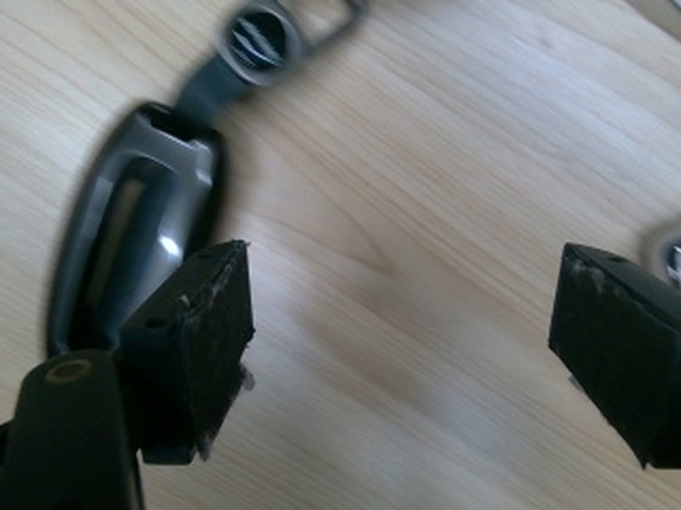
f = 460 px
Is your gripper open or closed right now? My gripper is open.
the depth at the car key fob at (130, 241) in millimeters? 137 mm
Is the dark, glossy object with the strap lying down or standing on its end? It is lying down on the wooden surface.
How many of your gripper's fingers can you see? I can see two gripper fingers.
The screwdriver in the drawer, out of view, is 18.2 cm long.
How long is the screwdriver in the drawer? 18.2 cm
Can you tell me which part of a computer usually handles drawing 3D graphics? The graphics card (GPU)
